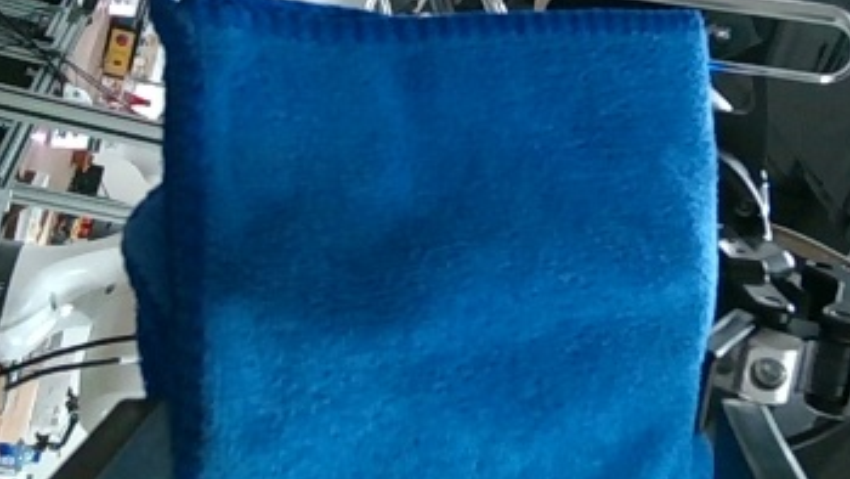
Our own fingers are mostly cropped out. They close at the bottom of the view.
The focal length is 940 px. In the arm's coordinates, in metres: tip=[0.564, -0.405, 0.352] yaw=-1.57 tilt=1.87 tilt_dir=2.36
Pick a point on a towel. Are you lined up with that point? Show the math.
Towel: at (450, 339)
Spot straight below the gripper: (326, 445)
Gap right in the image: about 0.007 m
Gap up in the image: about -0.019 m, ignoring height (the point only appears above the landing spot because of the viewpoint)
Image right, in the arm's axes = (cos(yaw), sin(yaw)) = (cos(-1.57), sin(-1.57)) = (0.001, -1.000)
Image up, in the arm's axes = (-sin(yaw), cos(yaw)) = (1.000, 0.001)
Move = gap right * image right + gap up * image up = 0.007 * (0.001, -1.000) + (-0.019) * (1.000, 0.001) = (-0.019, -0.007) m
Goal = tip + move = (0.564, -0.405) + (-0.019, -0.007) = (0.545, -0.412) m
Length of the move = sqrt((-0.019)^2 + (-0.007)^2) = 0.02025 m
Lined up (within 0.02 m)? 0.02025 >= 0.02, so no
